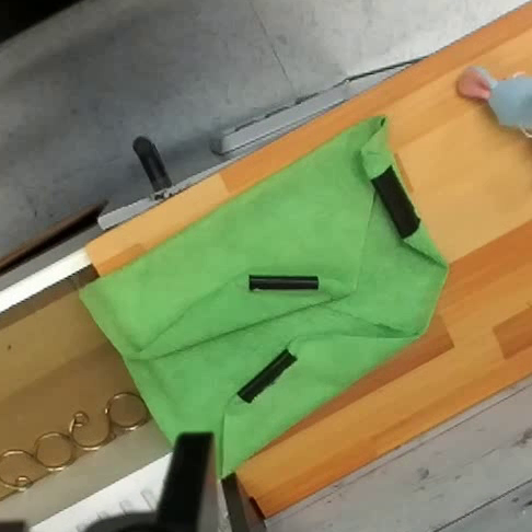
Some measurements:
Along its longest axis, the cloth at pixel (197,330) measures 22 centimetres.
The true width of the cloth at pixel (197,330) is 15 centimetres.
The real-world distance between the cloth at pixel (197,330) and the short black strip at pixel (285,360) is approximately 7 centimetres.
